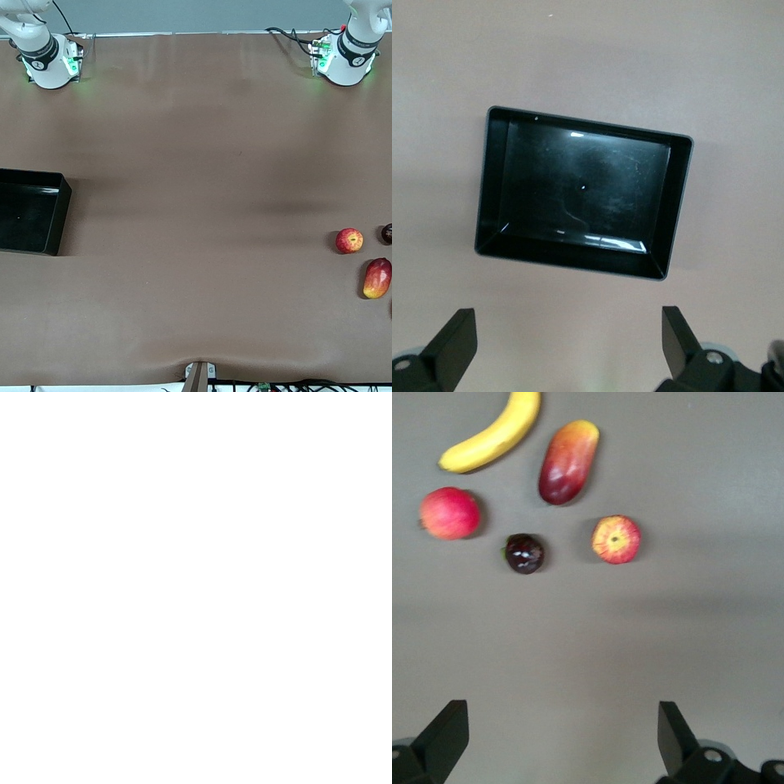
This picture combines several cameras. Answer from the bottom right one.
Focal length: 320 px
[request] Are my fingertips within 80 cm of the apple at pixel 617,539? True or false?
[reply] true
